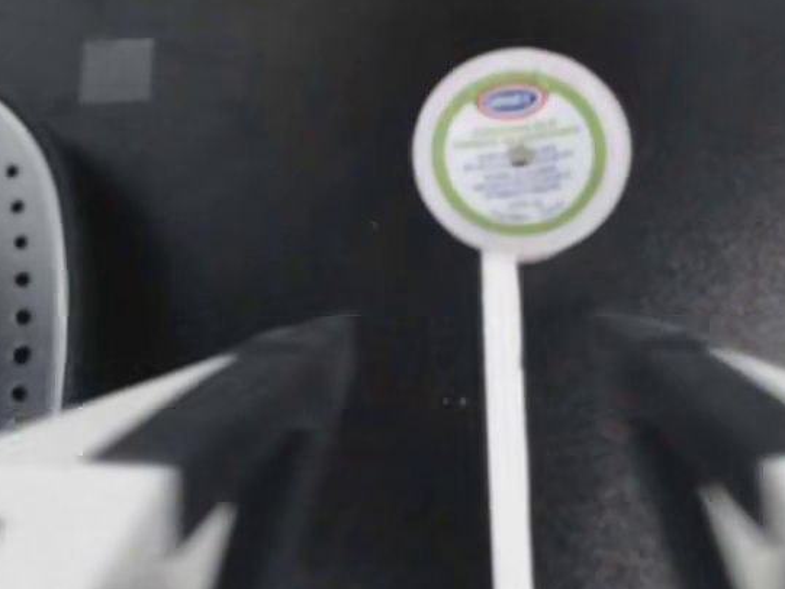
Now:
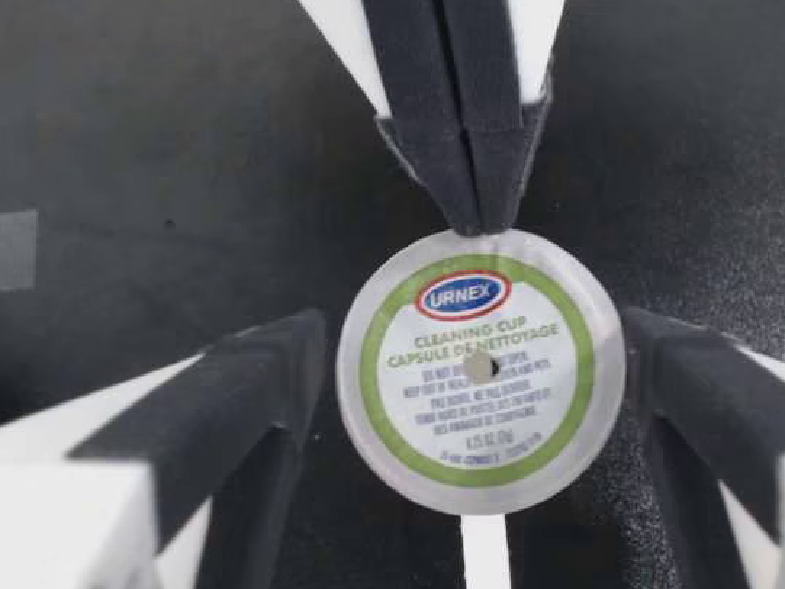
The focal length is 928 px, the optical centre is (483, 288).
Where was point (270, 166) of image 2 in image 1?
[344, 13]
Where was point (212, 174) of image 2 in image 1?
[297, 17]
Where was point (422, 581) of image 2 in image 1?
[453, 337]
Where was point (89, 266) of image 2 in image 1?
[195, 84]
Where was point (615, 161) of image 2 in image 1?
[620, 26]
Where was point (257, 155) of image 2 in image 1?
[334, 4]
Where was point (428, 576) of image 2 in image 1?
[457, 334]
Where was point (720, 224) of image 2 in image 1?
[698, 79]
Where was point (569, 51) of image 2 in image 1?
out of view
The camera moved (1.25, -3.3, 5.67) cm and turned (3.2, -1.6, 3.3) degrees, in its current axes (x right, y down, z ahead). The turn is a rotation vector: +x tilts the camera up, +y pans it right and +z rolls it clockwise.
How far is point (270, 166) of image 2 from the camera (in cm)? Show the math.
In image 1: (344, 13)
Lens distortion: small
Corrected for the turn = (344, 13) rotated by (-3.2, 1.6, -3.3) degrees = (358, 77)
Shift in y = 77 − 166 = -89 px
Pixels from centre = 77 − 288 = -211 px
Depth = (focal length × move down − pixels from centre × move ahead) / shift = (928 × (-3.3) − (-211) × 5.67) / (-89) = (-3062.4 − (-1196.37)) / (-89) = -1866.03 / (-89) = 21.0 cm
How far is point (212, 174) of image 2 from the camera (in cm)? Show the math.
In image 1: (297, 17)
Lens distortion: small
Corrected for the turn = (297, 17) rotated by (-3.2, 1.6, -3.3) degrees = (313, 84)
Shift in x = 313 − 212 = 101 px
Pixels from centre = 313 − 483 = -170 px
Depth = (focal length × move right − pixels from centre × move ahead) / shift = (928 × 1.25 − (-170) × 5.67) / 101 = (1160 − (-963.9)) / 101 = 2123.9 / 101 = 21.0 cm
